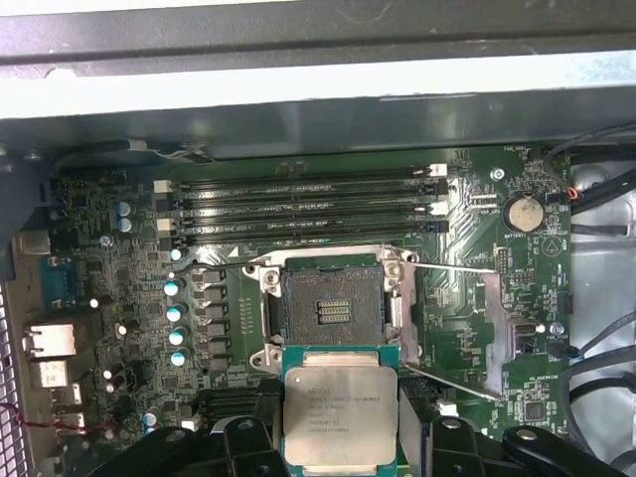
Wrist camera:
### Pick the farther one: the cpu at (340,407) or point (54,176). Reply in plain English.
Given the cpu at (340,407) and point (54,176), the farther one from the lens is point (54,176).

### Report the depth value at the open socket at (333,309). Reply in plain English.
Seen from the camera, the open socket at (333,309) lies at a depth of 0.23 meters.

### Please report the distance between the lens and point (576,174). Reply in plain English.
The distance between the lens and point (576,174) is 0.25 meters.

